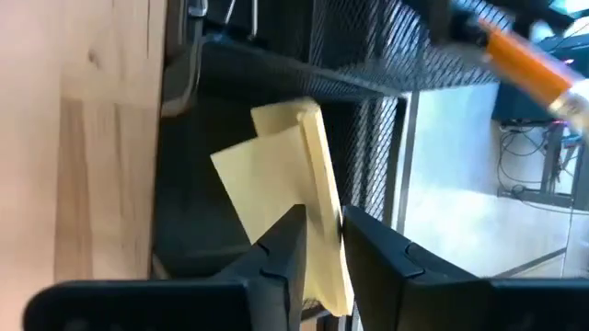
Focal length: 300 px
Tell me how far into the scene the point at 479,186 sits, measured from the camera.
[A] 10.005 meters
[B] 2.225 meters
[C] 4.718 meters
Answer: B
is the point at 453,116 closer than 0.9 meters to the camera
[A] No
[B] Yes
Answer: A
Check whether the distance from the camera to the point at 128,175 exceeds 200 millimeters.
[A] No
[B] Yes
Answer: A
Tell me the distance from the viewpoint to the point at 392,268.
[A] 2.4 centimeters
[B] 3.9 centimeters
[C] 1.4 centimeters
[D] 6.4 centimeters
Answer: D
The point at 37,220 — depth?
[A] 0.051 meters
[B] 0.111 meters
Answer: B
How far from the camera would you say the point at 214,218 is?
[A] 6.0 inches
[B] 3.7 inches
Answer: A
